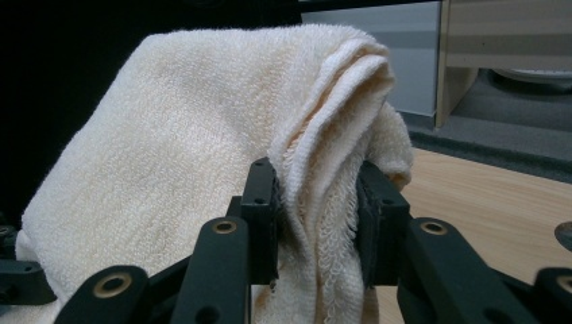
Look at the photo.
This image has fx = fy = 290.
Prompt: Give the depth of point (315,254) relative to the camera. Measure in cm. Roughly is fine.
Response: 8

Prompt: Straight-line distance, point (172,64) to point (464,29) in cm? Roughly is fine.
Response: 135

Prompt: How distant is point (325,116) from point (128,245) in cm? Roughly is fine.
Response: 9

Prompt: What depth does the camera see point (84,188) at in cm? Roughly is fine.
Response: 13

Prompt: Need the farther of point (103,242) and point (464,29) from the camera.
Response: point (464,29)

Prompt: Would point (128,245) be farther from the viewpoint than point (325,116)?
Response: Yes

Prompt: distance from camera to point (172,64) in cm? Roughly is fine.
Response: 12

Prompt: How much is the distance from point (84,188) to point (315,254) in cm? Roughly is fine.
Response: 11

